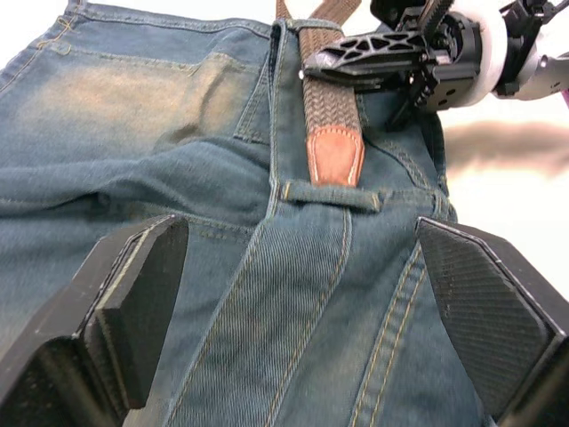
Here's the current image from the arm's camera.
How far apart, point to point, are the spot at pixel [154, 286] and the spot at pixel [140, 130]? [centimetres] 23.8 cm
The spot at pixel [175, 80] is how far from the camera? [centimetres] 31.4 cm
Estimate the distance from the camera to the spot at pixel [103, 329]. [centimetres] 6.0 cm
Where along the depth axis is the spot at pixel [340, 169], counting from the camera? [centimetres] 21.7 cm
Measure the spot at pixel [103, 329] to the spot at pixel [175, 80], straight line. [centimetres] 29.7 cm
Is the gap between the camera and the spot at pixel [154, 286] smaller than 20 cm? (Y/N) Y
